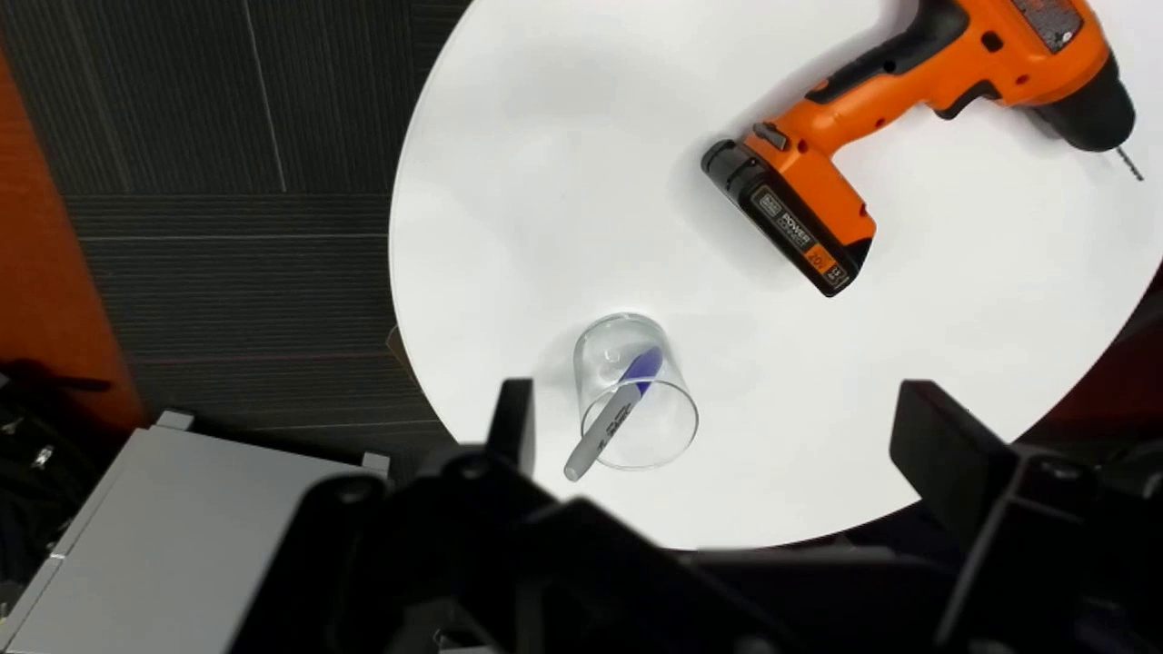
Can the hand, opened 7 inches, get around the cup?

yes

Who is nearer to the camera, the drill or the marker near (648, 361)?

the drill

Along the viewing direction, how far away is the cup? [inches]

19.5 inches

